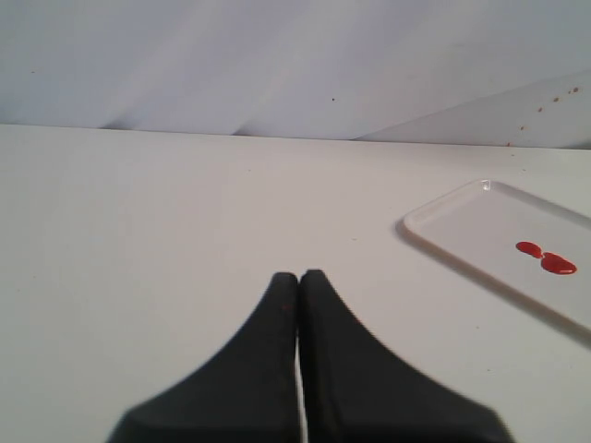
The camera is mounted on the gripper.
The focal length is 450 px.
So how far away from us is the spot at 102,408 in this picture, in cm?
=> 29.7 centimeters.
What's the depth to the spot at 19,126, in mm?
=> 696 millimeters.
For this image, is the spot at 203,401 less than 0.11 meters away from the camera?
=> Yes.
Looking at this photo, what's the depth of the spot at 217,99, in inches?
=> 26.0 inches.
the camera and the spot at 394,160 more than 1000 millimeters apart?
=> No.
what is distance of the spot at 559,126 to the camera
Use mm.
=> 680 millimeters.
